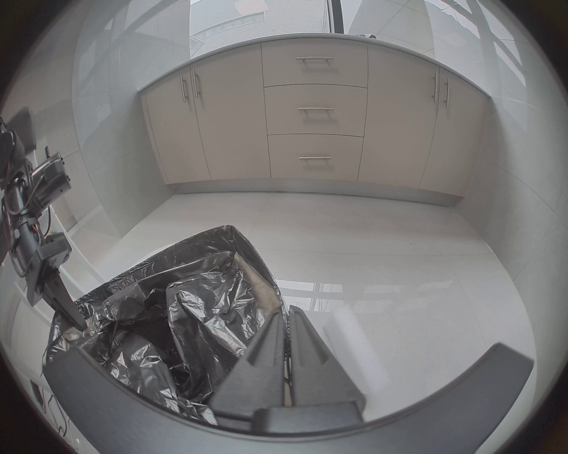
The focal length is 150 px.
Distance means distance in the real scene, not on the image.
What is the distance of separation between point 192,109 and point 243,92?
0.30 m

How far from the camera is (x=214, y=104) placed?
0.58 metres

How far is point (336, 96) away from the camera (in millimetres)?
507

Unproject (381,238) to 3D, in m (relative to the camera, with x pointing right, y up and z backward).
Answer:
(0.386, -0.043, -0.548)

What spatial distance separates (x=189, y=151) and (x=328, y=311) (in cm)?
101.3

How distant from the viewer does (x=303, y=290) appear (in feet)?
1.33

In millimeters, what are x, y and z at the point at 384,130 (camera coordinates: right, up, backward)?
(456, 442, -548)

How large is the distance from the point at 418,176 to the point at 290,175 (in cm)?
69.3

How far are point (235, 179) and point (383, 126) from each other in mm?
840

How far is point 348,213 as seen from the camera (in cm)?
69.5

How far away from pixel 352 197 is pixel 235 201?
666 millimetres

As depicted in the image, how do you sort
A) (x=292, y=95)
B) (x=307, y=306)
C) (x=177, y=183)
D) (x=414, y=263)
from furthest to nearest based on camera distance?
(x=177, y=183), (x=292, y=95), (x=414, y=263), (x=307, y=306)

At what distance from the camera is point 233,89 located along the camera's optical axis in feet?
1.76

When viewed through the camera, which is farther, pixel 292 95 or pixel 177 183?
pixel 177 183

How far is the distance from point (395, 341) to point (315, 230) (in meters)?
0.46

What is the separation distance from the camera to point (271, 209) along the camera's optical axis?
2.478 ft

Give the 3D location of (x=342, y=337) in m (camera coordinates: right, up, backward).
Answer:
(0.106, -0.202, -0.235)

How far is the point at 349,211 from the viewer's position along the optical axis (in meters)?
0.71

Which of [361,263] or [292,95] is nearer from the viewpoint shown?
[361,263]

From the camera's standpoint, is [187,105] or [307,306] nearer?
[307,306]

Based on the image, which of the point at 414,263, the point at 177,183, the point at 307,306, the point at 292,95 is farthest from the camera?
the point at 177,183

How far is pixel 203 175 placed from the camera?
839mm

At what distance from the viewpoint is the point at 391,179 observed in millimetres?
679
